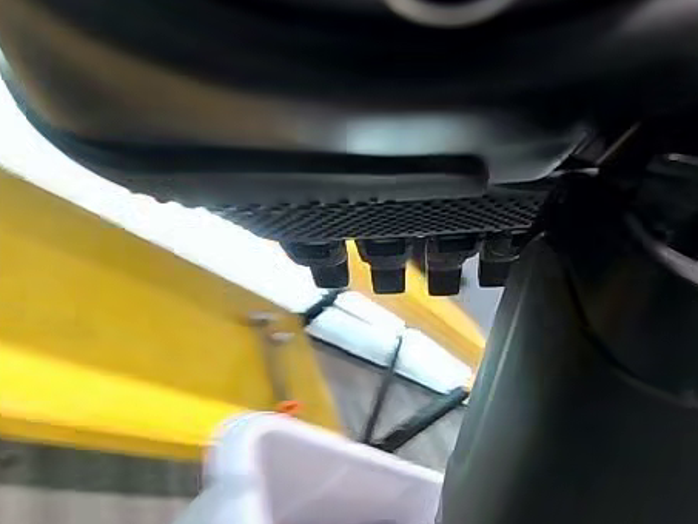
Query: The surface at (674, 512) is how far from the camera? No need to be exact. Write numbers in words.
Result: six centimetres
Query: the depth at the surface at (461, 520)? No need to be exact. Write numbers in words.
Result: eight centimetres
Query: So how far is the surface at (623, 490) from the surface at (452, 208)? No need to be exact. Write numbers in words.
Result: five centimetres
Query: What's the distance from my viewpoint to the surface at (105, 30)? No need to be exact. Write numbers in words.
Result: six centimetres
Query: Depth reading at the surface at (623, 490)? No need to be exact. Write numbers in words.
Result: six centimetres
